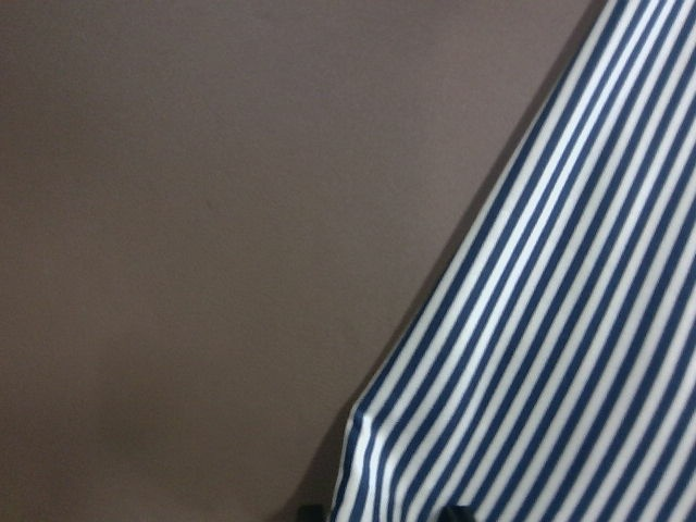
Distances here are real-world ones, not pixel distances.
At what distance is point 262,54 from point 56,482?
6.03 inches

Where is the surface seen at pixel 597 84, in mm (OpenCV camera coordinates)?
(79, -57, 161)

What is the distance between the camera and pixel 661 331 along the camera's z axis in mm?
151

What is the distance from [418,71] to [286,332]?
95mm

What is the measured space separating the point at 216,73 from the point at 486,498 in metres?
0.16

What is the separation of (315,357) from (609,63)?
13.2 centimetres

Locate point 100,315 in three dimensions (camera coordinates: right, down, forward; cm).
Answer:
(-8.0, 1.7, 16.3)

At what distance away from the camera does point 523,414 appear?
0.15 meters

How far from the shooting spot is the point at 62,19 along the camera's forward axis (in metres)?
0.17

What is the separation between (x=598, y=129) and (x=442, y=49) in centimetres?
5.6

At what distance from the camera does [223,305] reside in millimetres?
162

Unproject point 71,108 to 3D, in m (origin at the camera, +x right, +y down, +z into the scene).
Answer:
(-0.094, -0.053, 0.171)

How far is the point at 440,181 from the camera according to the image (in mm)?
162

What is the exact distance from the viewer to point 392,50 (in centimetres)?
16.8

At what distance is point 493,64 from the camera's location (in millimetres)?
165

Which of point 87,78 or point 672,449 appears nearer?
point 672,449

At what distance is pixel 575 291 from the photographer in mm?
154

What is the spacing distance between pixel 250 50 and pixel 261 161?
1.52 inches

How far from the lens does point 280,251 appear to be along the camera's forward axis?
0.532 ft
